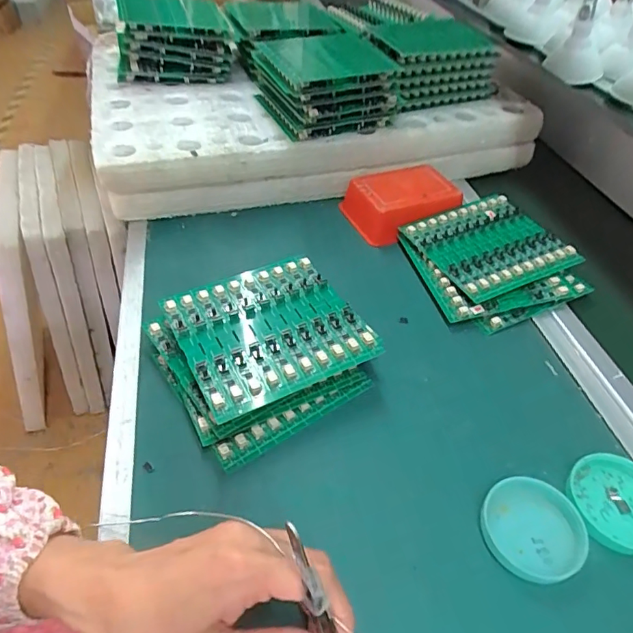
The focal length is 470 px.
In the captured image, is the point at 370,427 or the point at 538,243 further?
the point at 538,243

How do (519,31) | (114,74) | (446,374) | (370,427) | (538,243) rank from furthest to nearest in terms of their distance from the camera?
(519,31)
(114,74)
(538,243)
(446,374)
(370,427)

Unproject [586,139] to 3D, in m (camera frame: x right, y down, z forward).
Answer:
(0.375, -0.245, 0.659)

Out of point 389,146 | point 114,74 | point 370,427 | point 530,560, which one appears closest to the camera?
point 530,560

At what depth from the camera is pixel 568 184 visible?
2.173 feet

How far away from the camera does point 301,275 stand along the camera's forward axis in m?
0.432

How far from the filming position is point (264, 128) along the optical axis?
58.3cm

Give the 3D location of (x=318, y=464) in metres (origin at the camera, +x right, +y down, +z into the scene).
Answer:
(0.002, 0.109, 0.350)

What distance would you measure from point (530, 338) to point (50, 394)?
3.794 ft

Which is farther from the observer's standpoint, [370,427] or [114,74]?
[114,74]

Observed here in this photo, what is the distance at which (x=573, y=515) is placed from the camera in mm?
314

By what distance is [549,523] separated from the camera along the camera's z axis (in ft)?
1.039

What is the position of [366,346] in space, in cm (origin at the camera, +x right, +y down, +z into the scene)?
(3.9, 2.4, 37.8)

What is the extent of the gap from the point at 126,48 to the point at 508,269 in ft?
1.874

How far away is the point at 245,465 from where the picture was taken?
34.6 cm

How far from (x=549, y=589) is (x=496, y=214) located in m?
0.382

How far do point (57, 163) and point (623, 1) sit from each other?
52.60 inches

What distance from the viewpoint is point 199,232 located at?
548 mm

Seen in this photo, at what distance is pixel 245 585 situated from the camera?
0.741 feet

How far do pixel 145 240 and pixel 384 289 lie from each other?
269 millimetres

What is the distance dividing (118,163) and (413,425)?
0.401 m

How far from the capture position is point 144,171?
1.672 ft

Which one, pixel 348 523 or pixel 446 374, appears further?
pixel 446 374
